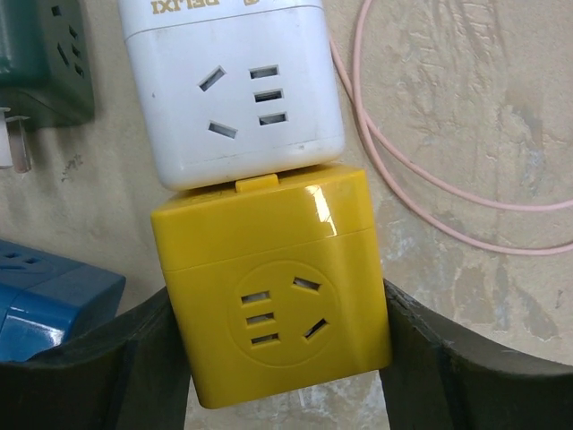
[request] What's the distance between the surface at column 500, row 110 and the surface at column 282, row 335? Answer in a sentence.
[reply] The distance of the surface at column 500, row 110 from the surface at column 282, row 335 is about 15.9cm.
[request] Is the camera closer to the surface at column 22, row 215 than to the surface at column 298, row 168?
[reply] No.
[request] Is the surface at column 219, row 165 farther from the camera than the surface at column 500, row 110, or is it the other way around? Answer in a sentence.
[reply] Between the surface at column 219, row 165 and the surface at column 500, row 110, the more distant from the lens is the surface at column 500, row 110.
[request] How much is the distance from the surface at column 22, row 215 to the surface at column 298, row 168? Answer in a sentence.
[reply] From the surface at column 22, row 215 to the surface at column 298, row 168 it is 11.5cm.
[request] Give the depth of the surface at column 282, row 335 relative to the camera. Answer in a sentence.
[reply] The scene depth at the surface at column 282, row 335 is 10.1cm.
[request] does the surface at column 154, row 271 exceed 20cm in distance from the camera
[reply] No.
